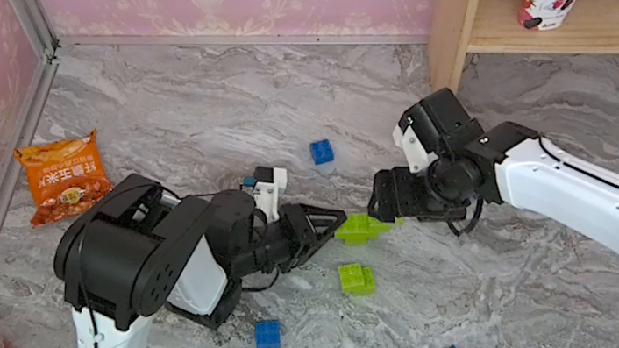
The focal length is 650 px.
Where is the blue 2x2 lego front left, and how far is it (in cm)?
(270, 337), 86.2 cm
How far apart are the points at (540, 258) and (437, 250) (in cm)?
15.0
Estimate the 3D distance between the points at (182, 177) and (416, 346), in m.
0.441
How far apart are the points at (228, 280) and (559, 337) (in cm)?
45.7
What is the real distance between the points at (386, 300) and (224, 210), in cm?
27.5
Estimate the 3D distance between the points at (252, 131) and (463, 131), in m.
0.455
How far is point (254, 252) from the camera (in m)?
0.860
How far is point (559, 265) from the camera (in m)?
0.946
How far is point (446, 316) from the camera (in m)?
0.898
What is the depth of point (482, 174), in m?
0.675
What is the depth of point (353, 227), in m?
0.946
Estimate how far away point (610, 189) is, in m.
0.561
